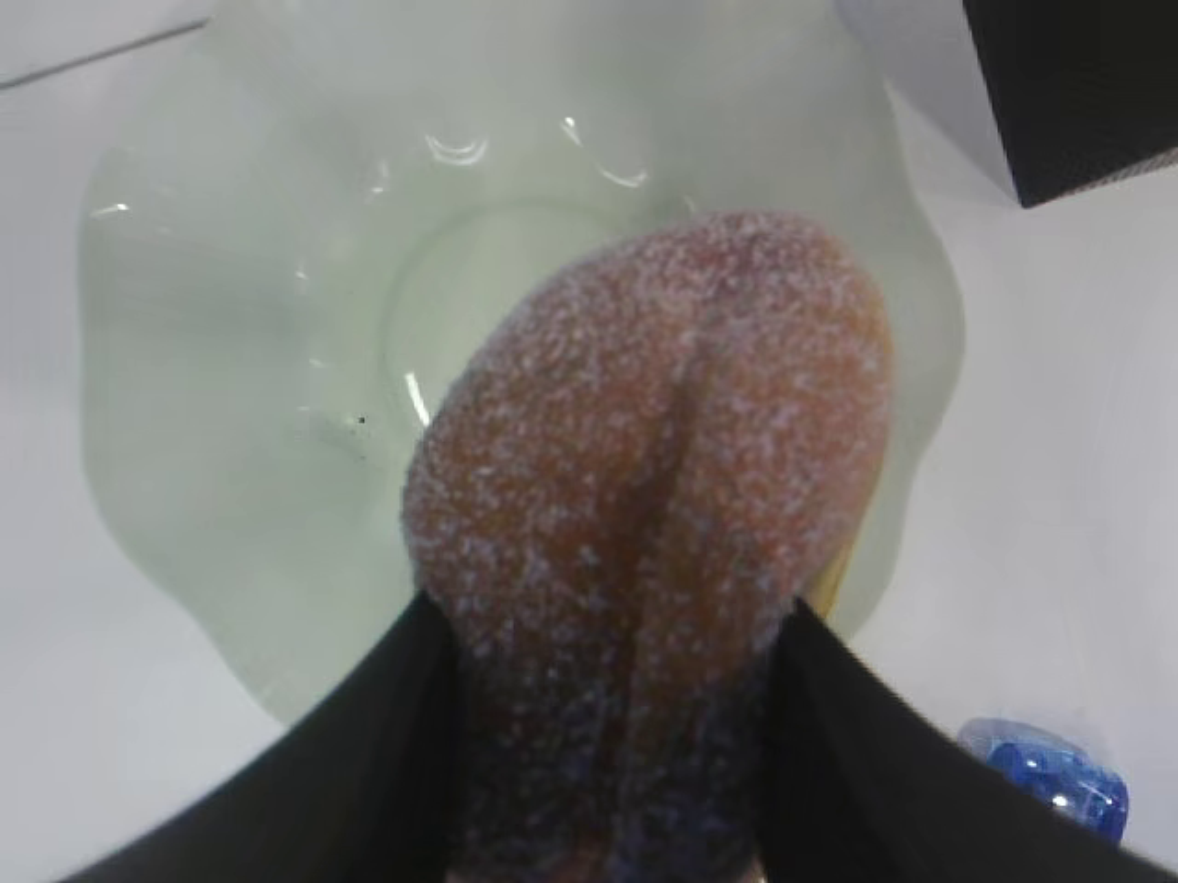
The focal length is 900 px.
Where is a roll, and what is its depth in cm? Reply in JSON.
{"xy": [680, 479], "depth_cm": 9.7}
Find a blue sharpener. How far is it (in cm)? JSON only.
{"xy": [1050, 784], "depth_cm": 26.3}
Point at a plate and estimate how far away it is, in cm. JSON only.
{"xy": [221, 366], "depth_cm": 24.9}
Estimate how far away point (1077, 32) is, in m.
0.231
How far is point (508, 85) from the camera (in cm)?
26.0
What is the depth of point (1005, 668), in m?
0.281
